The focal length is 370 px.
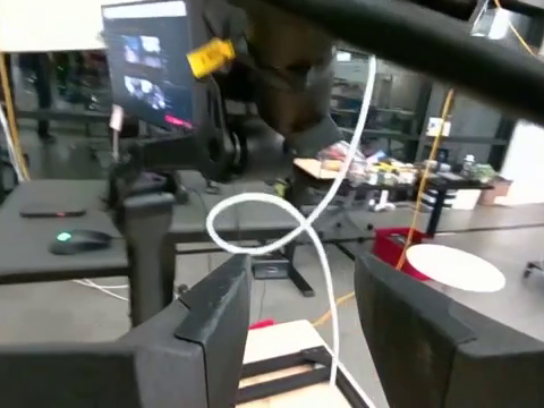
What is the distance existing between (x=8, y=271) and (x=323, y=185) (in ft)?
5.648

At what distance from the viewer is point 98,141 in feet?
10.532

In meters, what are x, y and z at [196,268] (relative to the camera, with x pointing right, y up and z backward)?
(-0.552, -0.470, -2.674)

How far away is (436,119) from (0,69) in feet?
13.489

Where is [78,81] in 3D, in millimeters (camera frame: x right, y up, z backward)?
(-1662, 1057, -3114)

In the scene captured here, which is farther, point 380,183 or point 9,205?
point 380,183

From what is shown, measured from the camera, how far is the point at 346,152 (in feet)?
8.147

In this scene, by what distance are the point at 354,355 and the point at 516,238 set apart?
9.832 ft

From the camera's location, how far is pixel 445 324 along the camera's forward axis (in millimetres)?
64

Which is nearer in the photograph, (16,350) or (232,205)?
(16,350)

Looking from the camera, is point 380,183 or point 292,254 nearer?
point 380,183

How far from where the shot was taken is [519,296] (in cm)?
278.6

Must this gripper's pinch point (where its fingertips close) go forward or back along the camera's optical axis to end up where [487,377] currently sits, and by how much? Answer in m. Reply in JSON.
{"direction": "back", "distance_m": 0.058}

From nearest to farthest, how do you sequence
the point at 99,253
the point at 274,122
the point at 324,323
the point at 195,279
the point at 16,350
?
the point at 16,350
the point at 274,122
the point at 99,253
the point at 324,323
the point at 195,279

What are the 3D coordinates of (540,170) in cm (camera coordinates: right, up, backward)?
(348.9, 43.5, -471.9)

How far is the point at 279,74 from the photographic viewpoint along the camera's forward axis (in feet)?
0.719

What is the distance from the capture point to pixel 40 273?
0.766 m

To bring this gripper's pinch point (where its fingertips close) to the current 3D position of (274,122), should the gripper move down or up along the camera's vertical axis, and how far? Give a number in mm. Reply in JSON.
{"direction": "up", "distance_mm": 77}

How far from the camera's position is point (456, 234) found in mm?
3891

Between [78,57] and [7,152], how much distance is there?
3.189 feet

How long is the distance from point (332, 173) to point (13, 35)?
8.280 feet

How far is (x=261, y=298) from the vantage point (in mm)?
2393

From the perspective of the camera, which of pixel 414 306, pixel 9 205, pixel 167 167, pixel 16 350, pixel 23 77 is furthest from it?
pixel 23 77

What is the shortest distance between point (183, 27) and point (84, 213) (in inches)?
22.37

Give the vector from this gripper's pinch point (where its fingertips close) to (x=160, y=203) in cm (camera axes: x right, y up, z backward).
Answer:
(-15.9, 2.0, -37.6)

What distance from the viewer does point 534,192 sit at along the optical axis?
4817 mm

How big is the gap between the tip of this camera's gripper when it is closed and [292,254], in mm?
2672
